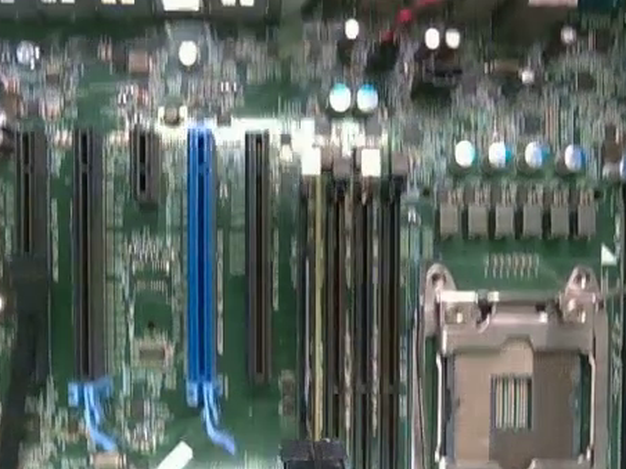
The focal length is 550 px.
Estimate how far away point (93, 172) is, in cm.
19.8
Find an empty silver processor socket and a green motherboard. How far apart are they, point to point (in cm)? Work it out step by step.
Empty silver processor socket: at (514, 396), depth ≈ 20.6 cm
Green motherboard: at (144, 263), depth ≈ 20.3 cm
Offset in the image plane ≈ 14.8 cm
Depth offset = 20.6 - 20.3 = 0.3 cm
Distance = sqrt(offset in the image plane^2 + depth offset^2) = sqrt(14.8^2 + 0.3^2) = 14.8 cm
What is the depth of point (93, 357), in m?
0.20
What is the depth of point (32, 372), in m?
0.19
